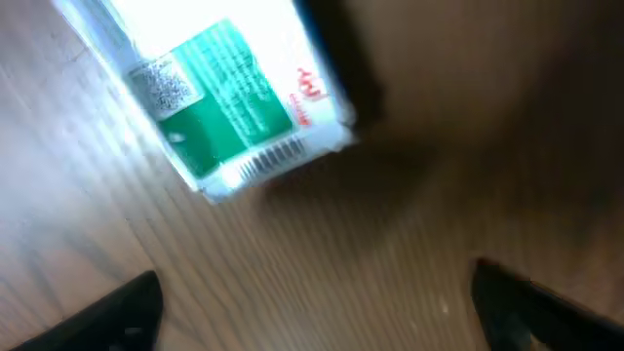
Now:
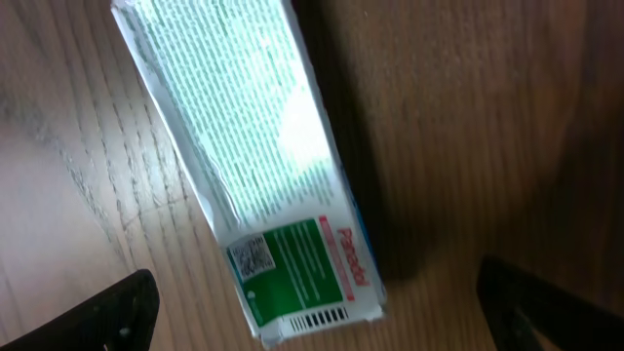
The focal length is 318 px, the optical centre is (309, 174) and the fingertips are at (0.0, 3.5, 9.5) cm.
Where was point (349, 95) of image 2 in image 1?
out of view
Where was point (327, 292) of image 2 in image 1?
[271, 118]
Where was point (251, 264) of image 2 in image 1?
[164, 97]
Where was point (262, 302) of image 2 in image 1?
[195, 146]
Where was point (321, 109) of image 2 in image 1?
out of view
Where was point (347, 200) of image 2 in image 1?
out of view
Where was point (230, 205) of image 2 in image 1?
[110, 12]
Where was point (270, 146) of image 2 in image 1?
out of view
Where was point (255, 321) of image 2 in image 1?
[189, 170]
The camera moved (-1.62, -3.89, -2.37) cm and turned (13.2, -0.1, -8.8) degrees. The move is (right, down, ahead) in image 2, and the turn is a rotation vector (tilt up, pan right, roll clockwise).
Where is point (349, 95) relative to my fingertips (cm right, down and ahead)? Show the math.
Match in image 1: out of view, so can't triangulate
Depth by eye ≈ 11.8 cm
Right of the camera = (x − centre x) × depth ÷ focal length = (349 − 309) × 11.8 ÷ 318 = 1.5 cm
Down from the camera = (y − centre y) × depth ÷ focal length = (95 − 174) × 11.8 ÷ 318 = -2.9 cm
Offset = (right, down, depth) − fingertips = (1.5, -2.9, 11.8) − (0.0, 3.5, 9.5) = (1.5, -6.4, 2.3) cm
Would closing now pinch that exact spot? no
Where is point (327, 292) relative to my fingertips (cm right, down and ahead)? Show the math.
Match in image 1: (271, 118)
Lens distortion: small
Without the rotation = (271, 118) rotated by (-13.2, 0.1, 8.8) degrees = (275, 187)
Parallax in y = 187 − 292 = -105 px
Pixels from centre = 187 − 174 = 13 px
Depth = (focal length × move down − pixels from centre × move ahead) ÷ parallax = (318 × (-3.89) − 13 × (-2.37)) ÷ (-105) = (-1237.02 − (-30.81)) ÷ (-105) = -1206.21 ÷ (-105) = 11.5 cm
Right of the camera = (x − centre x) × depth ÷ focal length = (327 − 309) × 11.5 ÷ 318 = 0.7 cm
Down from the camera = (y − centre y) × depth ÷ focal length = (292 − 174) × 11.5 ÷ 318 = 4.3 cm
Offset = (right, down, depth) − fingertips = (0.7, 4.3, 11.5) − (0.0, 3.5, 9.5) = (0.7, 0.8, 2.0) cm
Would closing now pinch that exact spot? no
